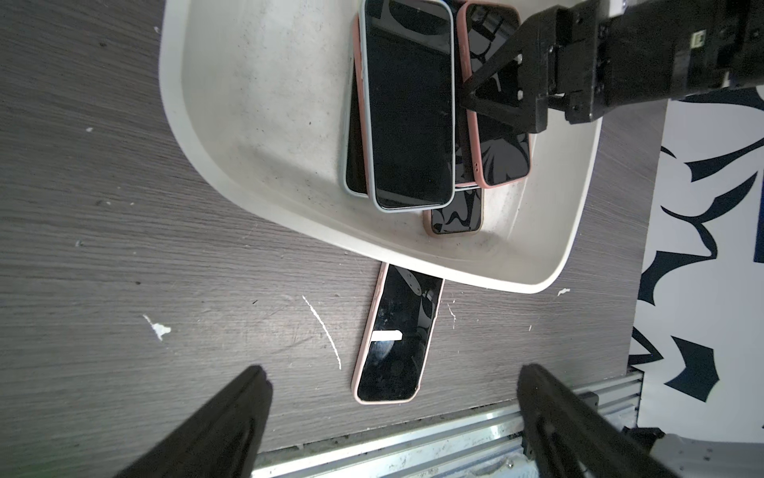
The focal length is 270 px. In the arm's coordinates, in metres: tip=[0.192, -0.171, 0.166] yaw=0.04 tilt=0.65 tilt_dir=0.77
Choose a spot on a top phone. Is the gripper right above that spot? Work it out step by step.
Top phone: at (407, 28)
Going straight down, the gripper lands at: (298, 286)
Gap right in the image ≈ 0.076 m
Gap up in the image ≈ 0.192 m
Image right, in the arm's axes = (cos(yaw), sin(yaw)) = (cos(0.04), sin(0.04)) = (0.999, 0.040)
Image up, in the arm's axes = (-sin(yaw), cos(yaw)) = (-0.040, 0.999)
Move = gap right × image right + gap up × image up = 0.076 × (0.999, 0.040) + 0.192 × (-0.040, 0.999) = (0.068, 0.195) m
Target = tip + move = (0.192, -0.171) + (0.068, 0.195) = (0.260, 0.024) m
Distance to move = √(0.068² + 0.195²) = 0.207 m
Lined up (within 0.02 m)? 0.207 ≥ 0.02, so no
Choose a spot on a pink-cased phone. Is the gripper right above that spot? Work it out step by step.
Pink-cased phone: at (462, 34)
Going straight down, the gripper lands at: (298, 286)
Gap right in the image ≈ 0.123 m
Gap up in the image ≈ 0.196 m
Image right, in the arm's axes = (cos(yaw), sin(yaw)) = (cos(0.04), sin(0.04)) = (0.999, 0.040)
Image up, in the arm's axes = (-sin(yaw), cos(yaw)) = (-0.040, 0.999)
Move = gap right × image right + gap up × image up = 0.123 × (0.999, 0.040) + 0.196 × (-0.040, 0.999) = (0.115, 0.201) m
Target = tip + move = (0.192, -0.171) + (0.115, 0.201) = (0.307, 0.030) m
Distance to move = √(0.115² + 0.201²) = 0.232 m
Lined up (within 0.02 m)? 0.232 ≥ 0.02, so no
